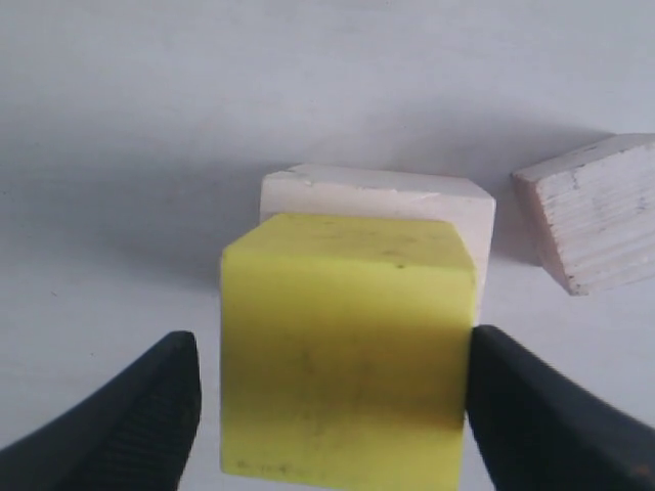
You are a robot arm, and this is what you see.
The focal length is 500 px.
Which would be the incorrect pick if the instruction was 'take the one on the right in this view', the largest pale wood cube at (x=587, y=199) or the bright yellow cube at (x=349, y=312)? The bright yellow cube.
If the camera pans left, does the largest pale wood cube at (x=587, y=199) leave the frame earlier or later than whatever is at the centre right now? Earlier.
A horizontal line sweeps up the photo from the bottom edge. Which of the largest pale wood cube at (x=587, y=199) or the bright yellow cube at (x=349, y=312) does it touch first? The bright yellow cube.
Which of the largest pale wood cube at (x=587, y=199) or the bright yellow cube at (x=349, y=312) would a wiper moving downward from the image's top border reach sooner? The largest pale wood cube.
